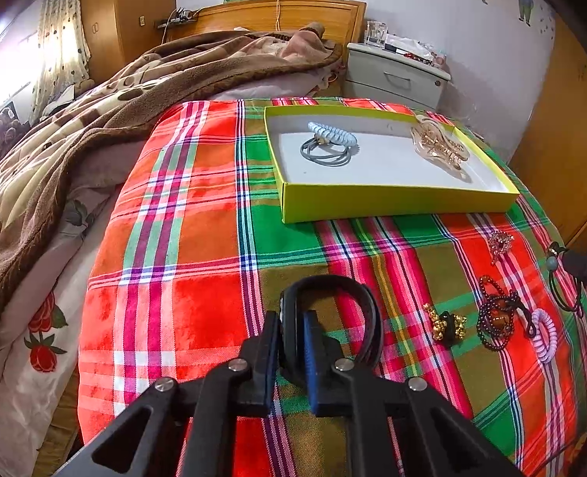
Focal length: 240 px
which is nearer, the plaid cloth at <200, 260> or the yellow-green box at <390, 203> The plaid cloth
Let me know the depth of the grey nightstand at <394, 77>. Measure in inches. 27.3 in
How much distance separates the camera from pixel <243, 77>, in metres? 0.452 m
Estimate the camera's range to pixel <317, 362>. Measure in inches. 3.1 in
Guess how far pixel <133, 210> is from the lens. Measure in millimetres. 168 mm
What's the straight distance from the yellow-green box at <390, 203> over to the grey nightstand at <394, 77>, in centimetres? 84.2 cm
